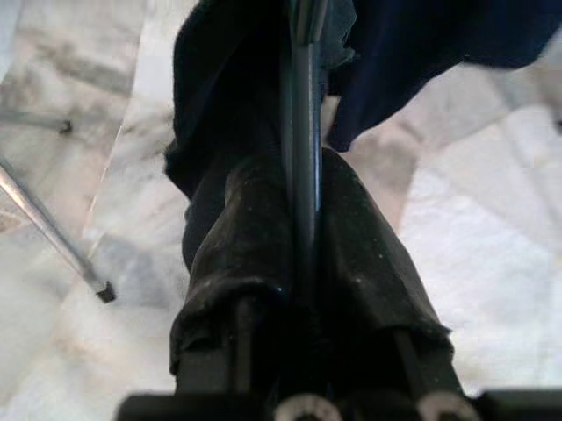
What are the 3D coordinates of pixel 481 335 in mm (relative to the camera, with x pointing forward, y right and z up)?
(699, 399, -257)

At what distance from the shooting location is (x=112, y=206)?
736 millimetres

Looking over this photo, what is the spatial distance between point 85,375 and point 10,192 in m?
0.357

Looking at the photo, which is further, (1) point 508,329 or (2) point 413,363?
(1) point 508,329

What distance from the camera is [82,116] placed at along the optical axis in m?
0.807

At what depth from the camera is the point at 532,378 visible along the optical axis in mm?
681

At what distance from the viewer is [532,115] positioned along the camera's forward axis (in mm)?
857

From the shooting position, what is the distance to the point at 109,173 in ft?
2.498

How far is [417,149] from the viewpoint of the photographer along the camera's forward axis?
817mm

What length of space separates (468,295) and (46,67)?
108.2cm

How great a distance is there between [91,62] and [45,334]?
61.9 centimetres

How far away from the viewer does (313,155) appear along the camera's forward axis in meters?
0.066

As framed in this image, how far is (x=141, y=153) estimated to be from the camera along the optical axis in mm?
778

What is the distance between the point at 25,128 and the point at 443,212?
0.950m

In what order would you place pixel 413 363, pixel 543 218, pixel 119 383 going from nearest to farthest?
pixel 413 363 → pixel 119 383 → pixel 543 218

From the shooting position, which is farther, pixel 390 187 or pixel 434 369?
pixel 390 187

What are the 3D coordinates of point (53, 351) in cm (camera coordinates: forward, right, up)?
(64.6, -41.7, -26.7)

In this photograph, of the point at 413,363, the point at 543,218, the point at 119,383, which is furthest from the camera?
the point at 543,218

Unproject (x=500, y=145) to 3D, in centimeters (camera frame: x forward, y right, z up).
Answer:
(83.2, 51.8, 14.4)

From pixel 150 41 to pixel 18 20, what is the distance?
1.092 ft

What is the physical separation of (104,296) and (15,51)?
657 millimetres

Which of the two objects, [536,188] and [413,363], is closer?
[413,363]

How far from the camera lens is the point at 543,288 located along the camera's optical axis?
73.4cm
